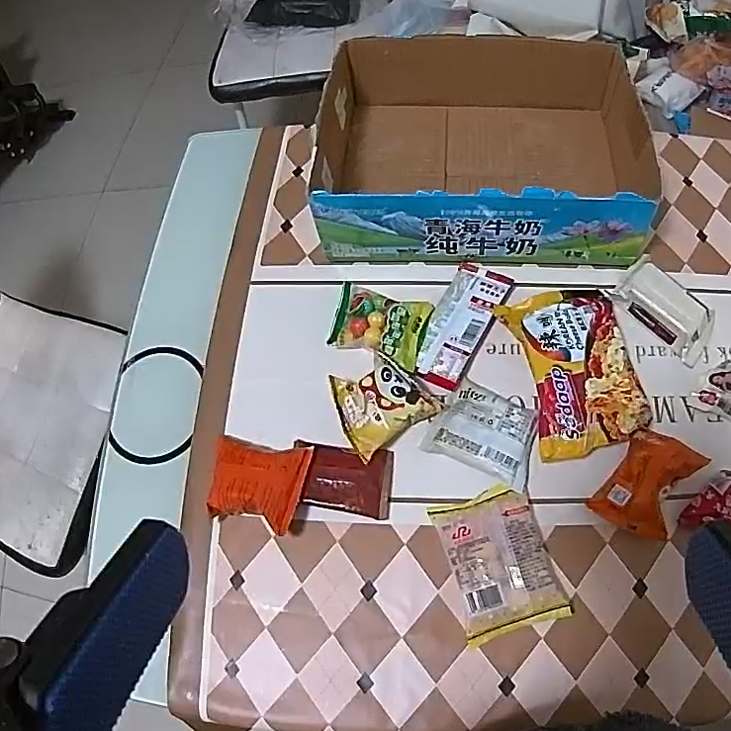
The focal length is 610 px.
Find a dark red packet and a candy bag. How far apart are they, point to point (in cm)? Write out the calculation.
Dark red packet: at (339, 479), depth ≈ 51.9 cm
Candy bag: at (378, 404), depth ≈ 54.8 cm
Offset across the image ≈ 7.1 cm
Depth offset = 54.8 - 51.9 = 2.9 cm
Distance = sqrt(offset across the image^2 + depth offset^2) = sqrt(7.1^2 + 2.9^2) = 7.7 cm
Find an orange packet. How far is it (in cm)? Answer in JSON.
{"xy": [658, 461], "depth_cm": 52.5}
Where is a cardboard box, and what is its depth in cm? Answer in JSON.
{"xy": [455, 148], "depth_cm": 67.6}
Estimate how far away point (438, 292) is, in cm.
59.9
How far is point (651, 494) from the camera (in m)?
0.517
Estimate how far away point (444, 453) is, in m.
0.528
